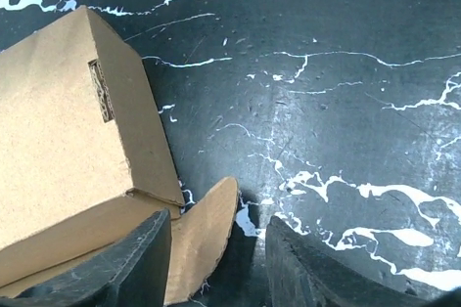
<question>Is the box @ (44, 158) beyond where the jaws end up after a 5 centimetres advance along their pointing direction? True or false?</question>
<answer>false</answer>
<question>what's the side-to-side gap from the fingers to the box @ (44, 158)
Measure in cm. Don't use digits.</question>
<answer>left by seven centimetres</answer>
